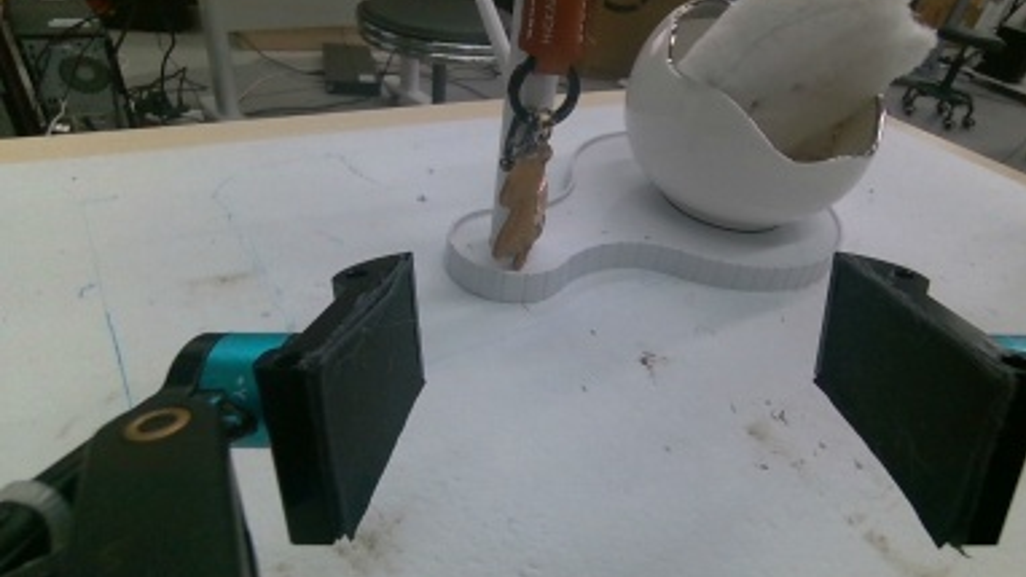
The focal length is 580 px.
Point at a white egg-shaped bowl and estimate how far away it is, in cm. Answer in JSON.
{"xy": [731, 135], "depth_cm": 26.4}
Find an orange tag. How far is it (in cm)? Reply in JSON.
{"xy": [560, 4], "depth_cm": 18.7}
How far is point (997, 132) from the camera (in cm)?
318.9
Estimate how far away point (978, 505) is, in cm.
7.2
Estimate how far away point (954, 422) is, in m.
0.074
